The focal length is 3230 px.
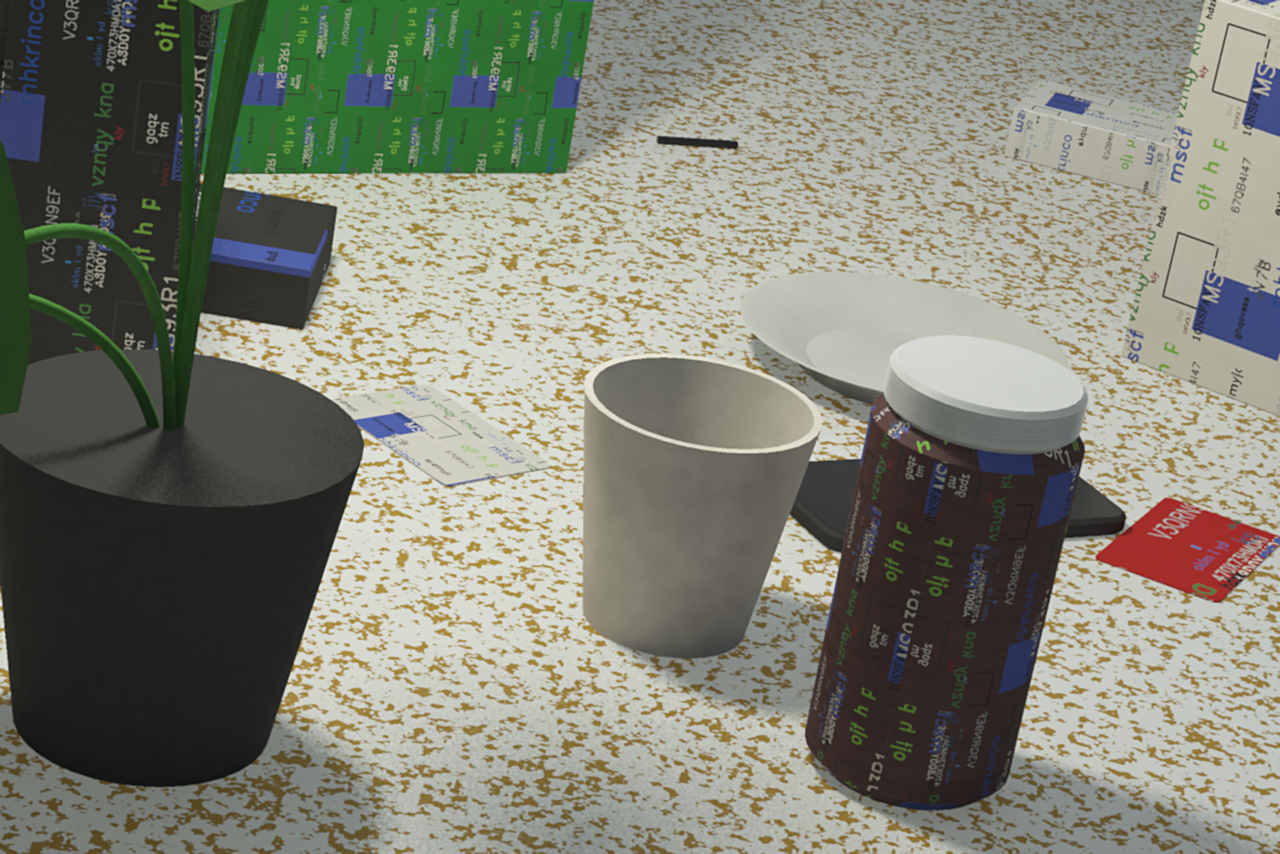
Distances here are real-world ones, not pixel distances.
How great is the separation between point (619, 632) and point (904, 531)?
0.153m

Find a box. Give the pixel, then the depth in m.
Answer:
[1092,136], 1.771 m

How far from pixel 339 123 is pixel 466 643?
0.489 metres

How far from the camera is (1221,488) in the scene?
139.4 centimetres

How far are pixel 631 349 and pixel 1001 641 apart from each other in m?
0.405

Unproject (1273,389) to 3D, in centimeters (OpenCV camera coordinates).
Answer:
(29.1, -1.7, 148.3)

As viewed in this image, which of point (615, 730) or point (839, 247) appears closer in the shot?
point (615, 730)

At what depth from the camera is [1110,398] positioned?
147.2cm

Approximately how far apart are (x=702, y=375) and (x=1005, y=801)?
0.200 metres

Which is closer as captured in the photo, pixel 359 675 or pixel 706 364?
pixel 359 675

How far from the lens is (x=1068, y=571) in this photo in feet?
4.224

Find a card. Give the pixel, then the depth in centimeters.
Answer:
[439,435], 130.8 centimeters

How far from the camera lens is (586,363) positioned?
1.408 meters

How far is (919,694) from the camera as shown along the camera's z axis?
106.3 centimetres

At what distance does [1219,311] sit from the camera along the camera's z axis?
1.490 meters

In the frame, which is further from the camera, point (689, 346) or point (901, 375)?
point (689, 346)

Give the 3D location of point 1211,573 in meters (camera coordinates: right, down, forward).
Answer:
(0.231, 0.059, 1.306)

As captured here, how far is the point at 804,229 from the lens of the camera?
1.621 meters

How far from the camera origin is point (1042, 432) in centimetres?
103.3
